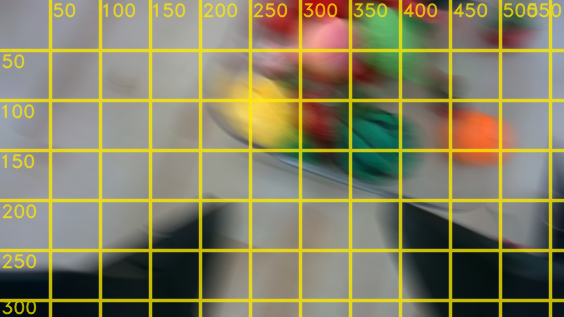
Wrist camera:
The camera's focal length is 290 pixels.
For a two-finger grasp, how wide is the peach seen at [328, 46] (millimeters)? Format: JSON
{"value_mm": 52}
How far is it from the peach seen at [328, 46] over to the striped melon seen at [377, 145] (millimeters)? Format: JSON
{"value_mm": 89}
